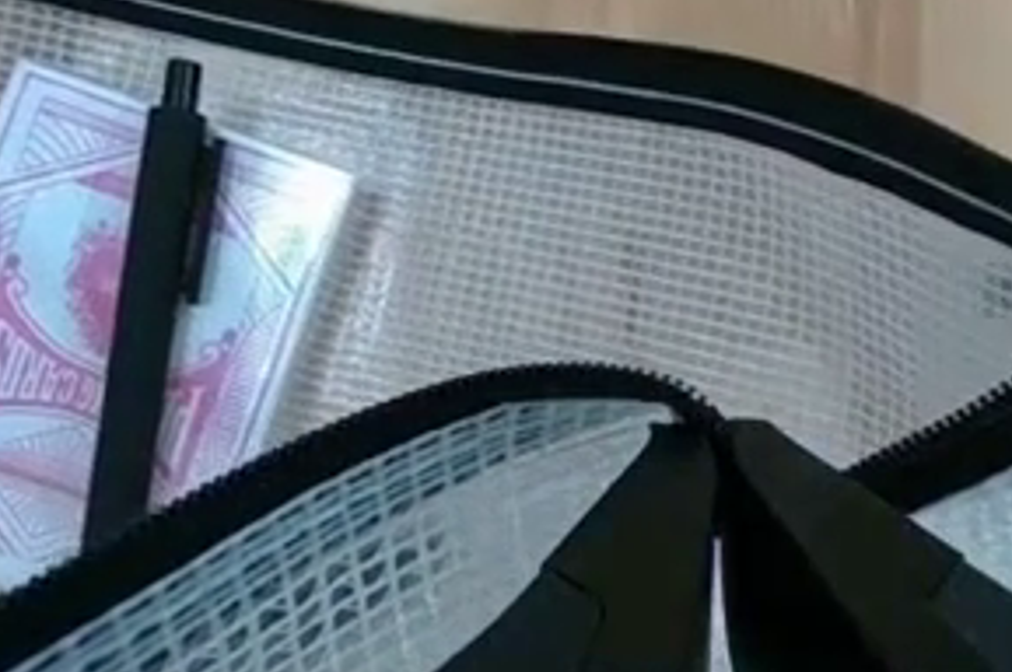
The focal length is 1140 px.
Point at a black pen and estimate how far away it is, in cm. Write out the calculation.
Pixel: (152, 295)
Edge pixels: (118, 536), (198, 63)
Size in pixels = sqrt((198 - 118)^2 + (536 - 63)^2) = 480 px
True size: about 9.4 cm
Depth = focal length * true size / size in pixels = 1140 * 9.4 / 480 = 22.3 cm
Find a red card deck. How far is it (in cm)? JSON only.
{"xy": [71, 330], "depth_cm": 22.0}
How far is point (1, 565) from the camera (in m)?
0.217
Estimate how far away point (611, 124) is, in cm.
23.0
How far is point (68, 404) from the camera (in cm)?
21.9
